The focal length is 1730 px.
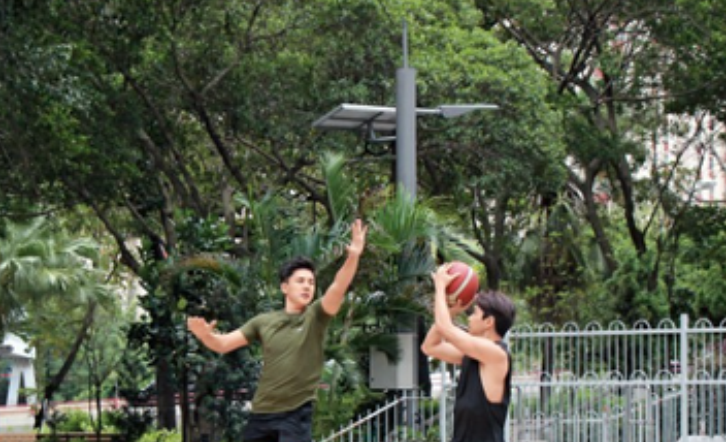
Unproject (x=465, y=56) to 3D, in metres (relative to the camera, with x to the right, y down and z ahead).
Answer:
(1.75, -2.81, 29.94)

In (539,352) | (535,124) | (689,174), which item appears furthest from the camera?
(689,174)

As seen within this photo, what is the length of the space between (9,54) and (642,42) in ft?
66.0

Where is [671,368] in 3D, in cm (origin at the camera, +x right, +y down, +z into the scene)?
(314, 150, 1770)

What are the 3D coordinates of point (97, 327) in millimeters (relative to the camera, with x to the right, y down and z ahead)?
(-8589, 3437, 55677)

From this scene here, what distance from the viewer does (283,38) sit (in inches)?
1184

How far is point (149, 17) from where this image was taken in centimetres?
2194

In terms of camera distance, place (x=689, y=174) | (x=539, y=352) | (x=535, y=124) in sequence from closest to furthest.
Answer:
(x=539, y=352)
(x=535, y=124)
(x=689, y=174)

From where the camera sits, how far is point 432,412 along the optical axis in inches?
806

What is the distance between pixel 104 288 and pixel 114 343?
24.8 m

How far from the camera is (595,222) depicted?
37157mm

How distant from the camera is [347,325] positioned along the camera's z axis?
19.4 meters

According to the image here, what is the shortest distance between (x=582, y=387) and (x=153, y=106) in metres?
13.2

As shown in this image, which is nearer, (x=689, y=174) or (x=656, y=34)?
(x=656, y=34)

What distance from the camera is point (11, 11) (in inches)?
674

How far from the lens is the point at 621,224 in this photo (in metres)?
49.7

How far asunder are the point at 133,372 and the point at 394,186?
6.33 m

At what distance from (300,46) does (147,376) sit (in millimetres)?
6437

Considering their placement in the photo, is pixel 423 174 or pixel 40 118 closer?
pixel 40 118

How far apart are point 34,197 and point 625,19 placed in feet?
44.9

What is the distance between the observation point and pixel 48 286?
143 feet

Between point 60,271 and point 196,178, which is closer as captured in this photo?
point 196,178

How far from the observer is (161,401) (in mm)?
29791
